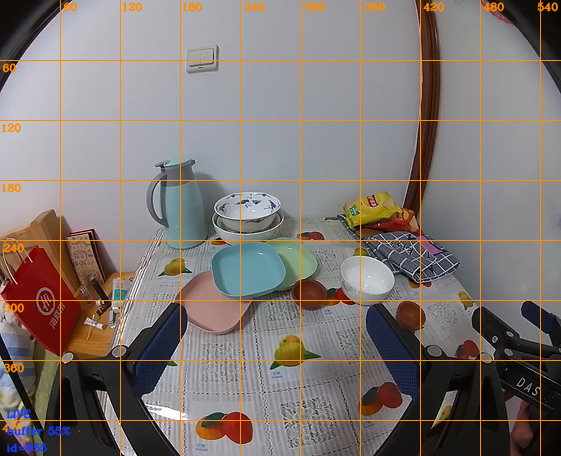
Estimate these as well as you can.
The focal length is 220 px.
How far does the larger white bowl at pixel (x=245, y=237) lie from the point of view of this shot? about 516 millimeters
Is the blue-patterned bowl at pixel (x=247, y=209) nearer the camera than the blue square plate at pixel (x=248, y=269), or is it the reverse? the blue square plate
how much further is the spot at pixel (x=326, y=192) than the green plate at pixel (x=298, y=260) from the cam about 180 millimeters
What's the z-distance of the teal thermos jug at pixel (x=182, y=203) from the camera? about 500 millimeters
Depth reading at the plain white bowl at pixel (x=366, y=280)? about 465 millimeters
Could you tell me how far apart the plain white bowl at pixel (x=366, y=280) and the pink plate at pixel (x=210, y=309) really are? about 348 millimeters
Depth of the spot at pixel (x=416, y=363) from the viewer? about 60 millimeters
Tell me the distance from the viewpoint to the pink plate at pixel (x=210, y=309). about 398 millimeters
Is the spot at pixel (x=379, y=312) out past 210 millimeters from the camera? no
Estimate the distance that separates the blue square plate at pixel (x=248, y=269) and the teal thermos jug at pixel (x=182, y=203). about 240 millimeters
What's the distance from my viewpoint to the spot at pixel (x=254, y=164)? about 620 millimeters
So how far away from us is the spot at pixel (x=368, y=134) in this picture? about 622 millimeters
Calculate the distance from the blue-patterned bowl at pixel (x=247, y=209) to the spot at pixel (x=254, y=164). about 140 millimeters
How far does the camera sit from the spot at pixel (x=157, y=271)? about 477 millimeters
